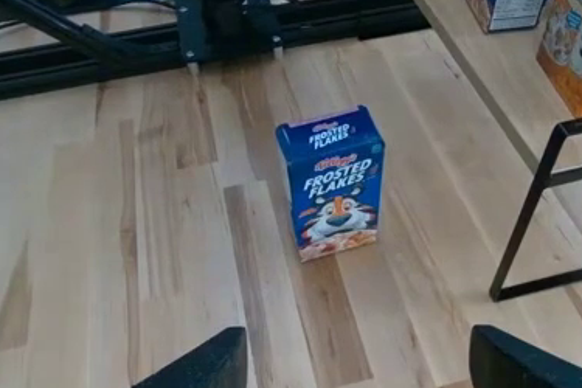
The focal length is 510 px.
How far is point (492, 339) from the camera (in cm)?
9.7
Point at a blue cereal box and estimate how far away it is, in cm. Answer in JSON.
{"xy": [332, 143], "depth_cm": 36.0}
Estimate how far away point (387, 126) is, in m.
0.552
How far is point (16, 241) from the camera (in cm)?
48.1
